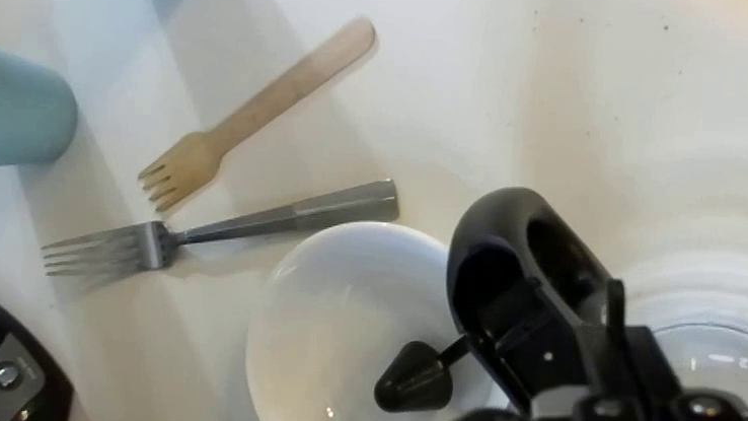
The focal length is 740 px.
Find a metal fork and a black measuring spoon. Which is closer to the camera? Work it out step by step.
Metal fork: at (284, 220), depth ≈ 37.7 cm
Black measuring spoon: at (415, 382), depth ≈ 34.1 cm
Depths: 34.1 < 37.7
Closer: black measuring spoon
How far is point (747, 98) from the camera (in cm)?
30.9
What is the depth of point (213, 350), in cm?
40.8
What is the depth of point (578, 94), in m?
0.330
